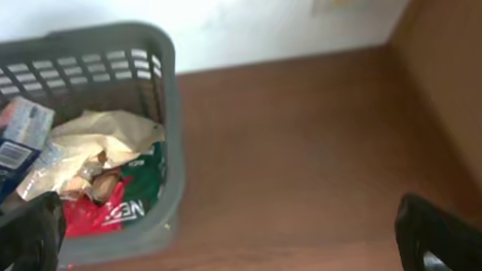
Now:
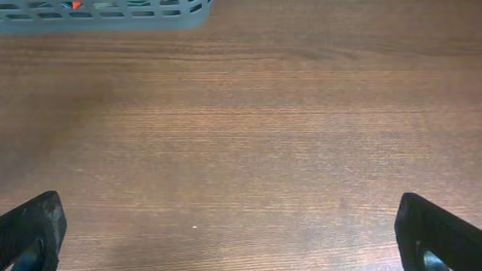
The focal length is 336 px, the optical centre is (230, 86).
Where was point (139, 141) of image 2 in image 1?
out of view
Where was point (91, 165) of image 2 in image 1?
out of view
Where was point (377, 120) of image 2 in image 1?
out of view
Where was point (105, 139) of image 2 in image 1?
out of view
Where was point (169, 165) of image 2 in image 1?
out of view
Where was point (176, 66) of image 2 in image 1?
out of view
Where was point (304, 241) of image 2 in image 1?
out of view
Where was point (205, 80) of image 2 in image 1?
out of view
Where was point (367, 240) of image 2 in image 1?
out of view
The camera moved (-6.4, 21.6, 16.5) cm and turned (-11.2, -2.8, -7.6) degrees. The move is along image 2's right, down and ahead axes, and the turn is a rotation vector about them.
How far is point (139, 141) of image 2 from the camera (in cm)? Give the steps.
In image 1: out of view, so can't triangulate
Depth by eye ≈ 37.9 cm
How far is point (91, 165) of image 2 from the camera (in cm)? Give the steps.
In image 1: out of view, so can't triangulate
Depth by eye ≈ 36.8 cm
